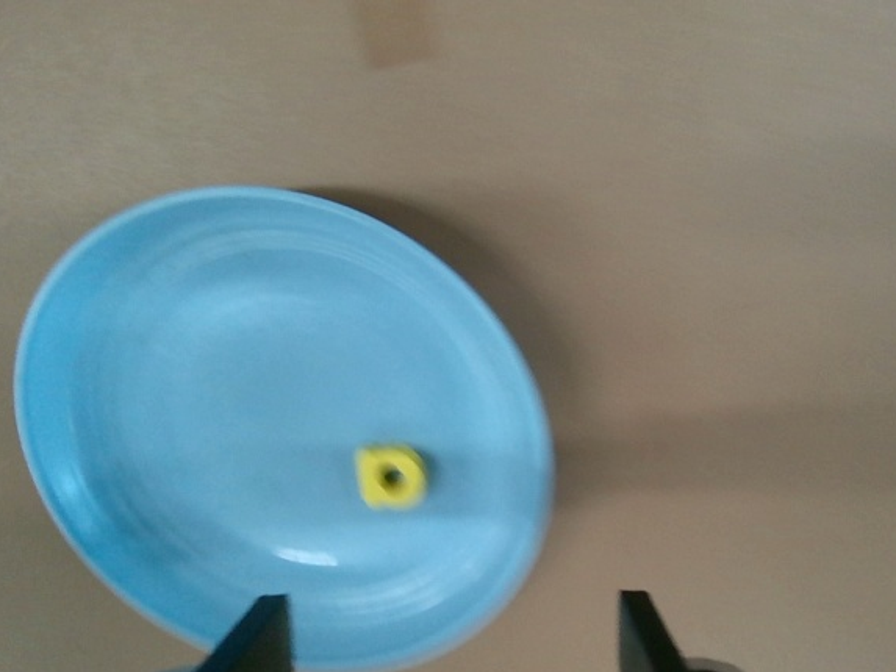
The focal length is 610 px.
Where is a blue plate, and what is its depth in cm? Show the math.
Location: (227, 377)
Opposite edges: (16, 359), (549, 498)
Size in the image = √((549 − 16)² + (498 − 359)²) = 551 px
True size ≈ 19.7 cm
Depth = focal length × true size ÷ size in the image = 610 × 19.7 ÷ 551 = 21.8 cm
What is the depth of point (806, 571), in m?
0.25
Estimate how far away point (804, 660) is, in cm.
26.8
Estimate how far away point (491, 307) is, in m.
0.22
